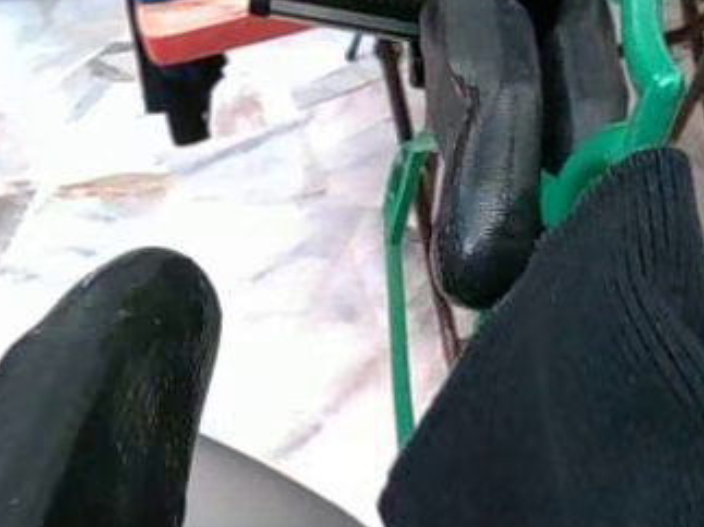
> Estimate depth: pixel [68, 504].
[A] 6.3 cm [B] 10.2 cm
A
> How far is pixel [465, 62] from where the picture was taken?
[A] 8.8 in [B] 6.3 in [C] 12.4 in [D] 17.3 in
B
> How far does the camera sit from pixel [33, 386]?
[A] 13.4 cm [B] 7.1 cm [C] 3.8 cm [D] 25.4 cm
B
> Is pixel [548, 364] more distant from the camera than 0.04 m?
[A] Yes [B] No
A
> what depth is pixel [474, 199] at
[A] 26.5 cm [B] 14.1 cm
B
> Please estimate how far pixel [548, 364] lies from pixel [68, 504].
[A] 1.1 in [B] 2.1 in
B
